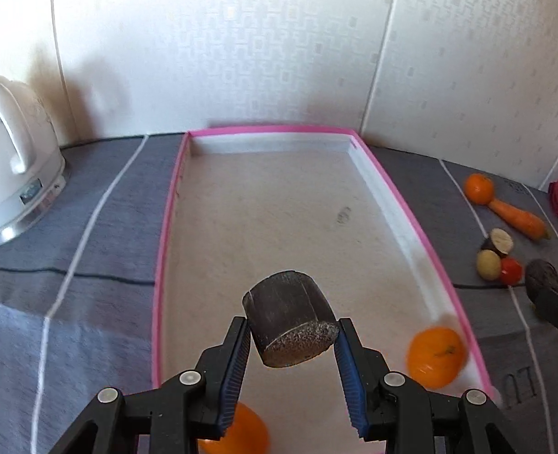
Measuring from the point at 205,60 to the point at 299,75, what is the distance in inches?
4.09

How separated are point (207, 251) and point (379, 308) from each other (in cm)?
13.2

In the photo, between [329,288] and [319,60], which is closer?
[329,288]

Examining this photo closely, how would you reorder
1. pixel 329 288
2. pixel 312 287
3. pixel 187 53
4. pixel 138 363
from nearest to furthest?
pixel 312 287
pixel 138 363
pixel 329 288
pixel 187 53

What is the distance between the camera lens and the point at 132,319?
0.532ft

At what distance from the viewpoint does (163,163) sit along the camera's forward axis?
0.923ft

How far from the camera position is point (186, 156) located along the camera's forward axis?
0.858 ft

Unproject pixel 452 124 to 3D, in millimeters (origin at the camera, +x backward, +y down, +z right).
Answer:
(-302, -141, 226)

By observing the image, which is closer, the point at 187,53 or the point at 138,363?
the point at 138,363

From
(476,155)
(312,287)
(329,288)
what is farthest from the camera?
(476,155)

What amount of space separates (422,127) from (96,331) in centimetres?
39.9

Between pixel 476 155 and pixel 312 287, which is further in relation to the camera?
pixel 476 155

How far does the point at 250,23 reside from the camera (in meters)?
0.23

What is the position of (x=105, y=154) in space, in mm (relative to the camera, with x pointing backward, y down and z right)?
(-297, -96, -218)

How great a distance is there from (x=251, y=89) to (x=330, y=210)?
166 mm

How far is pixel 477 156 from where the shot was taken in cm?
33.2

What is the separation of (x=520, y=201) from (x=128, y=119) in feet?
1.84

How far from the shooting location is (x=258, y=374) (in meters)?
0.15

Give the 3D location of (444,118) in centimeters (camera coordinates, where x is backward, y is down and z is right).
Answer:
(-29.8, -14.5, 21.0)

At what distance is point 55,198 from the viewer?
243 millimetres

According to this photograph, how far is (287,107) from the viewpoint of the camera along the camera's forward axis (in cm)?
30.7

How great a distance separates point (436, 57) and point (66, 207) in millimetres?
436

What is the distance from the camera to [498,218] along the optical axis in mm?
269
